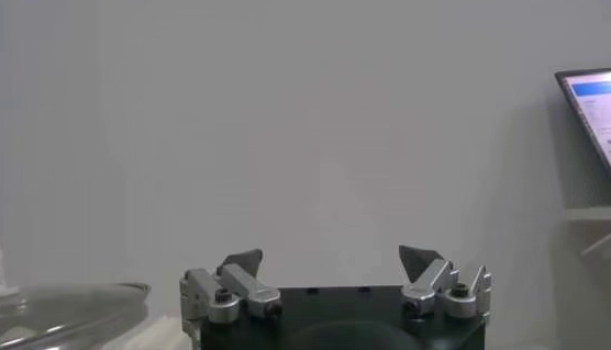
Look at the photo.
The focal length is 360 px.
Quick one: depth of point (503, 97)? It's about 656 millimetres away.
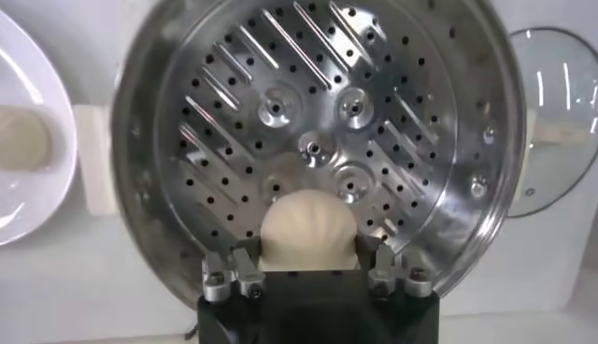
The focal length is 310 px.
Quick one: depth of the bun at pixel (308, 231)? It's about 236 millimetres away.
